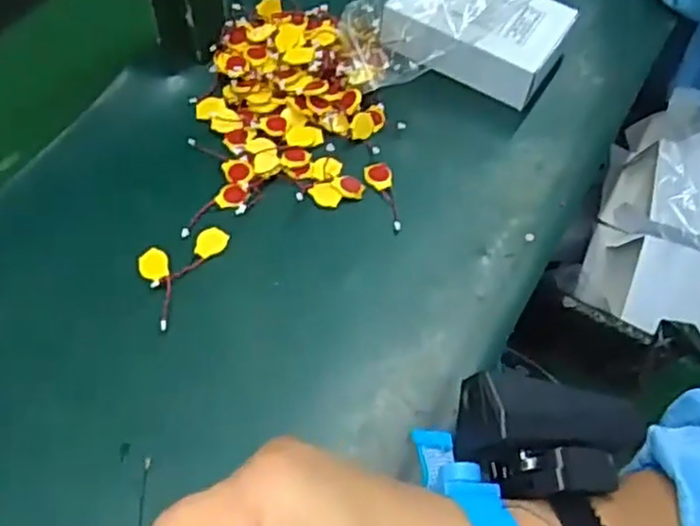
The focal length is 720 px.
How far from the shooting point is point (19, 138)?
56.4 centimetres

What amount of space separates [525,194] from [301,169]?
0.166 meters

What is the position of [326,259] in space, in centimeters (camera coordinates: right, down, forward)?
(-1.6, -0.2, 49.9)

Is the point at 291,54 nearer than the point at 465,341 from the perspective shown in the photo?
No

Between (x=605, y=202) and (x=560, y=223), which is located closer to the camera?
(x=560, y=223)

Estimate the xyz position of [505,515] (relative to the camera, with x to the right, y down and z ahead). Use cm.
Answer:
(5.4, 8.8, 24.9)

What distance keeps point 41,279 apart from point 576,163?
39.0 centimetres

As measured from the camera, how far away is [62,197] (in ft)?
1.640

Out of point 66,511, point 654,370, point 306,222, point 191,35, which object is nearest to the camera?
point 66,511

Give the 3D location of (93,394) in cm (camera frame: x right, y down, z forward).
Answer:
(-15.8, 8.0, 44.0)

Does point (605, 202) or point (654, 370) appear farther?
point (605, 202)

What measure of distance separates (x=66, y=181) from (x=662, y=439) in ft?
1.355

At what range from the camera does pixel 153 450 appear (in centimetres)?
42.7

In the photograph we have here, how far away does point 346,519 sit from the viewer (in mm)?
217

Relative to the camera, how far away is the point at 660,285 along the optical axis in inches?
26.80

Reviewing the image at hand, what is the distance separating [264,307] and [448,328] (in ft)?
0.404

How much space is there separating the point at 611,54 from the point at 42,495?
566 millimetres

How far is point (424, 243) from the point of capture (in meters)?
0.511

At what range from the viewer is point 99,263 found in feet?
1.561

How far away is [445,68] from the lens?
1.883 feet

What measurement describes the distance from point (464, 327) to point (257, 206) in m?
0.169

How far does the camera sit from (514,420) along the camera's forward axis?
26.2 centimetres

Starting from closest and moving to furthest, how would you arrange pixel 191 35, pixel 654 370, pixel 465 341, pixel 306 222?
1. pixel 465 341
2. pixel 306 222
3. pixel 191 35
4. pixel 654 370
